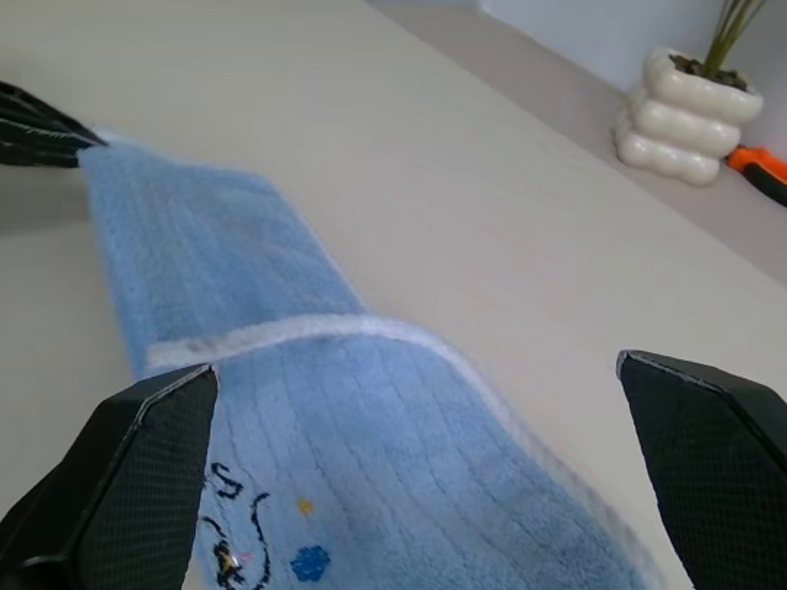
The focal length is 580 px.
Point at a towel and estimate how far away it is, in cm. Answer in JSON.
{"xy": [387, 476], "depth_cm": 19.7}
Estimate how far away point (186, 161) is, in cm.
32.8
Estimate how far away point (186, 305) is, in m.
0.240
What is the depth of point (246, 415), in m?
0.204
